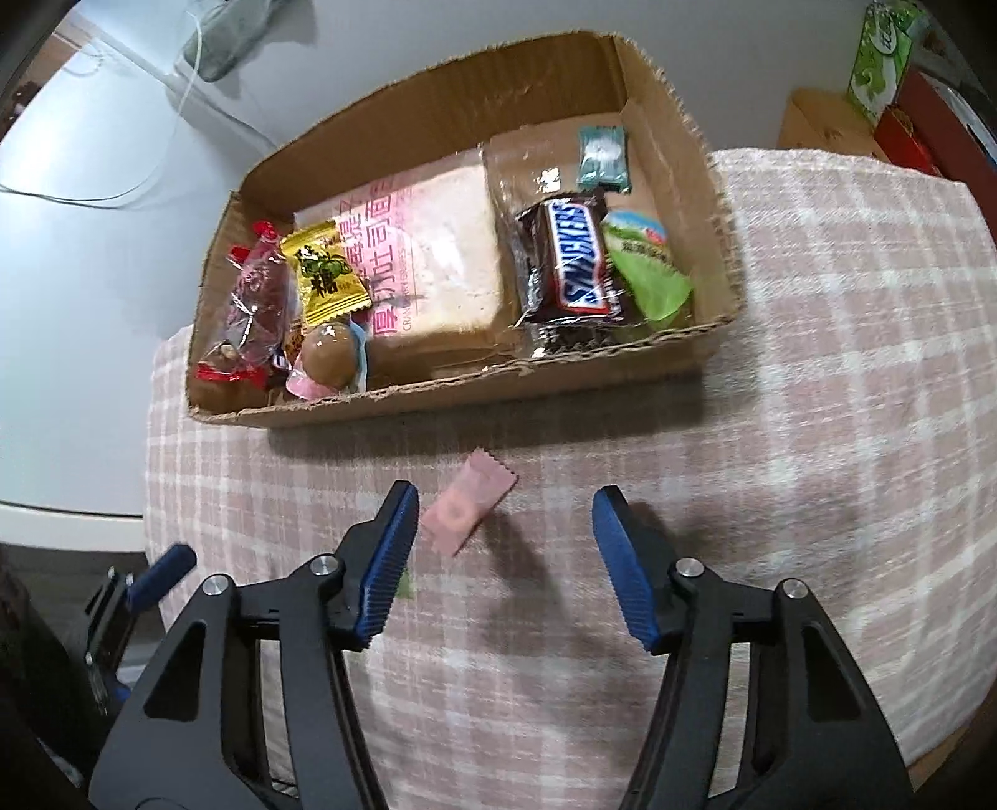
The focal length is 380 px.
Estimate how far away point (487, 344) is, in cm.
13.9
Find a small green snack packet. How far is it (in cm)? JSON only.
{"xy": [600, 144], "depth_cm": 16.1}
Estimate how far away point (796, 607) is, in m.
0.053
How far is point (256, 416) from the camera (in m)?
0.139
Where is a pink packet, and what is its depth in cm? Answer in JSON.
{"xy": [483, 482], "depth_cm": 16.2}
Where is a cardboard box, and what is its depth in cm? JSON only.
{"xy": [455, 105], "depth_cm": 16.8}
